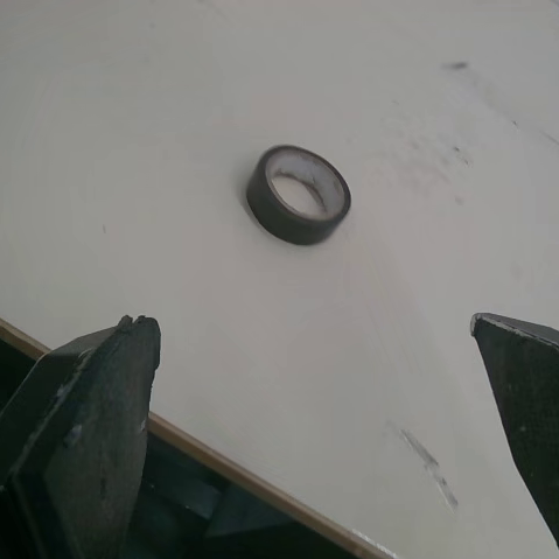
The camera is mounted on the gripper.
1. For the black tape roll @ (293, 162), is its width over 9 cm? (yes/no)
No.
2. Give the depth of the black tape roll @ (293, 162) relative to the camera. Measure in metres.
Somewhere near 0.237 m.
